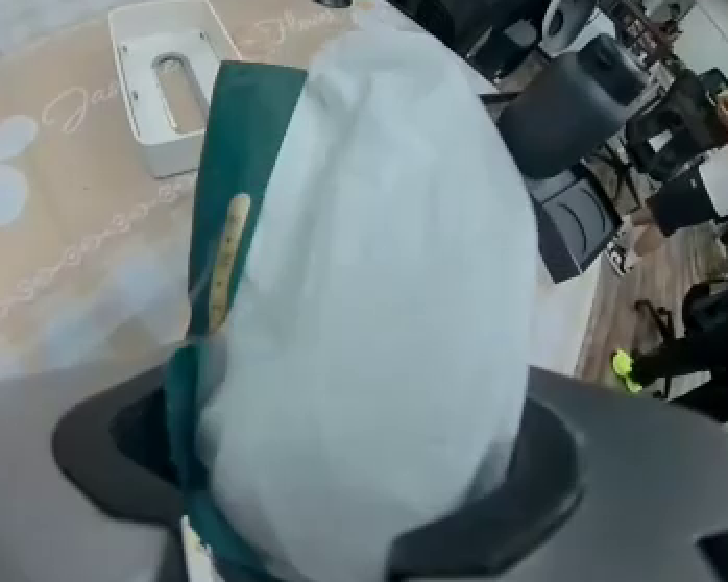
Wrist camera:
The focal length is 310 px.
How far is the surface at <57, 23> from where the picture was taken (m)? I'd estimate 0.201 meters.
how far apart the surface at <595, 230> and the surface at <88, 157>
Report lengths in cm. Roughly 69.9 centimeters.
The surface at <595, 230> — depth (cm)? The surface at <595, 230> sits about 46.8 centimeters away.
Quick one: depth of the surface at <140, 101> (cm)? Depth: 24.4 centimeters.
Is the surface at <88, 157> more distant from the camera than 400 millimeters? no
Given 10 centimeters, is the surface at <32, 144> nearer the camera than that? no
